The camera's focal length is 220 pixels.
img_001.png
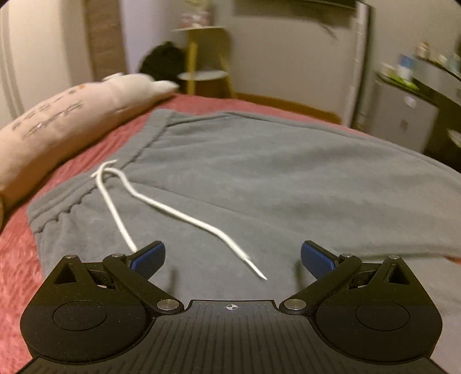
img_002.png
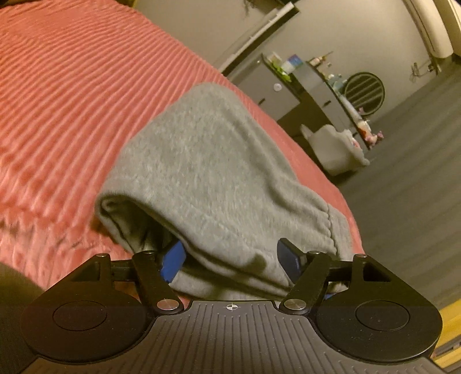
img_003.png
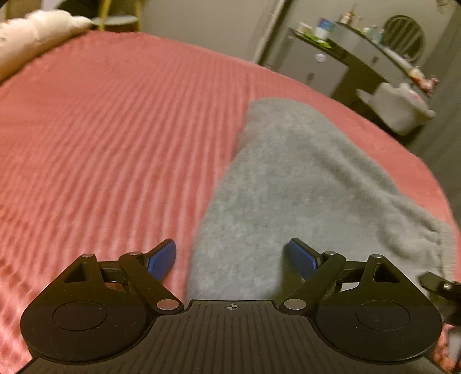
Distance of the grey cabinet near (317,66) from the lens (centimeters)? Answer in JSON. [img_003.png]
{"result_cm": 111.5}
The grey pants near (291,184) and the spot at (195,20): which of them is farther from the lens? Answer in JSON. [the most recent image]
{"result": "spot at (195,20)"}
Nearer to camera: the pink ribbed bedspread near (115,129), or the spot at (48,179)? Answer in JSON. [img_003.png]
{"result": "spot at (48,179)"}
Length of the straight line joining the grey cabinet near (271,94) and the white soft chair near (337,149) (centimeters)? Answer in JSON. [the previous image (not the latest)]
{"result_cm": 59.6}
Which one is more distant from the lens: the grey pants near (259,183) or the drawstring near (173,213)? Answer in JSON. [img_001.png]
{"result": "grey pants"}
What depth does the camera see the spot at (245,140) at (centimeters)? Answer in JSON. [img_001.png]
{"result_cm": 32.8}
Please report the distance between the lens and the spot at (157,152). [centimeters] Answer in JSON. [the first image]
{"result_cm": 30.8}
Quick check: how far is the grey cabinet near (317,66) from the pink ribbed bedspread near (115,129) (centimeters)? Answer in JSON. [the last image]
{"result_cm": 134.0}
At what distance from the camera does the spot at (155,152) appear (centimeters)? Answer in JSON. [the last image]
{"result_cm": 19.6}
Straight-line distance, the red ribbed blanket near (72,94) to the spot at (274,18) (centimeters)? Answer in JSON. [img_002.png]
{"result_cm": 152.9}
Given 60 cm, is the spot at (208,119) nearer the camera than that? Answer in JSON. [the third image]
{"result": true}
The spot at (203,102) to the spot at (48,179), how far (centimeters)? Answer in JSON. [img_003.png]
{"result_cm": 20.8}
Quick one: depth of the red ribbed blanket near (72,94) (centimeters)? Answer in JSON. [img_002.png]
{"result_cm": 17.7}
